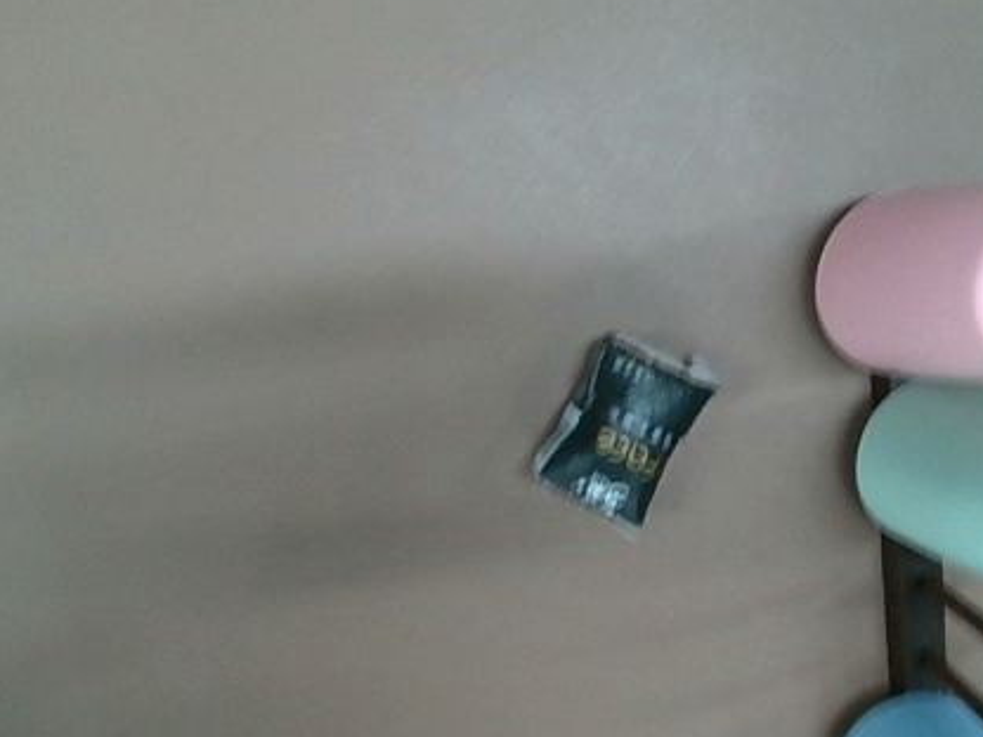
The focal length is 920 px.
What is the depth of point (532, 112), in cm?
38.7
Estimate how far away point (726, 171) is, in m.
0.396
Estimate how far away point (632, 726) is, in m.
0.459
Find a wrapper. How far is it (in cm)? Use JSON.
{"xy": [622, 431], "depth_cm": 39.7}
